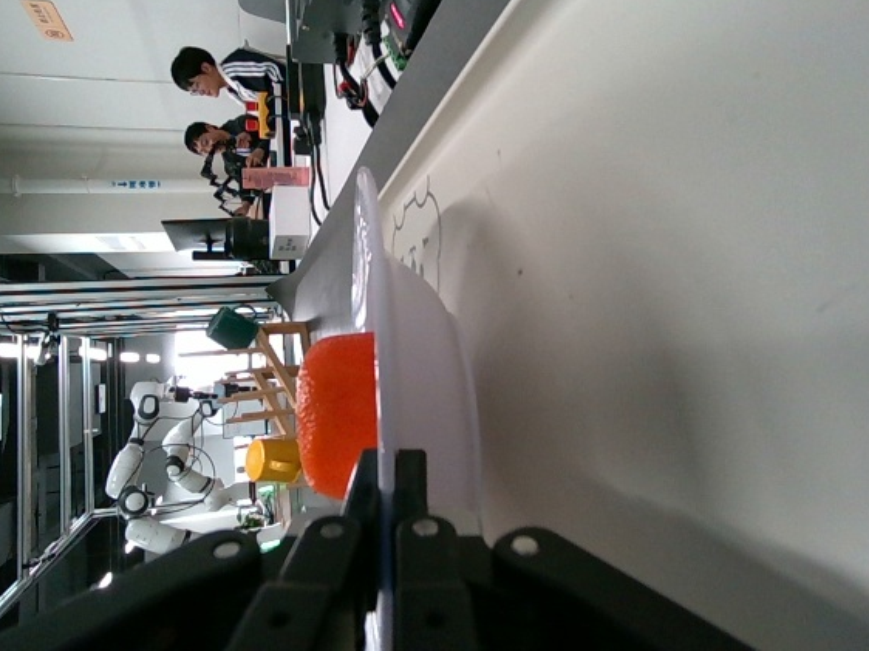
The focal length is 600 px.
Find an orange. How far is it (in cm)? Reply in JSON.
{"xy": [337, 412], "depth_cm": 20.1}
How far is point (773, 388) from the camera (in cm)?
11.3
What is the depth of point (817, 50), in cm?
10.2
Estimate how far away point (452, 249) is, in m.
0.288
